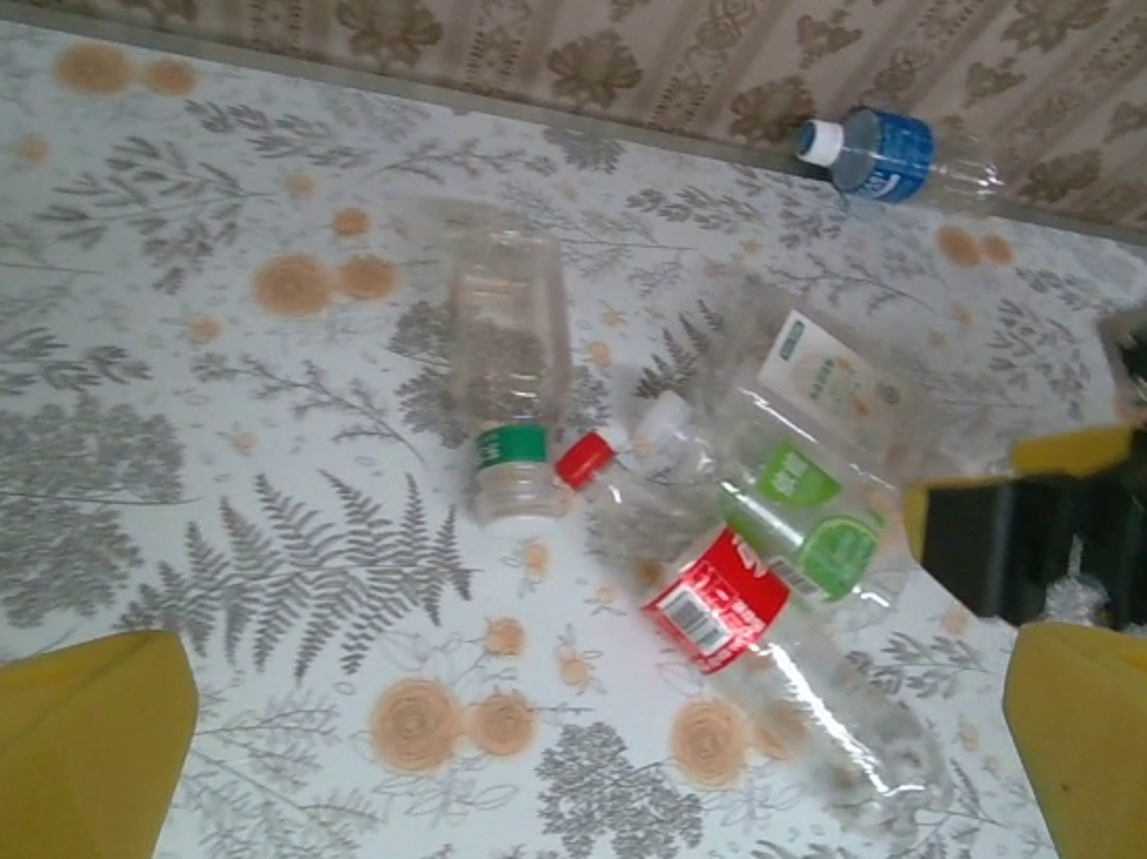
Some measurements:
Compared with the green label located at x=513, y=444, the blue-capped bottle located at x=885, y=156 is, in distance from the camera, farther.
Vertical direction in the photo, the green label to the blue-capped bottle: up.
direction to move the blue-capped bottle to reach the green label, left or right: left
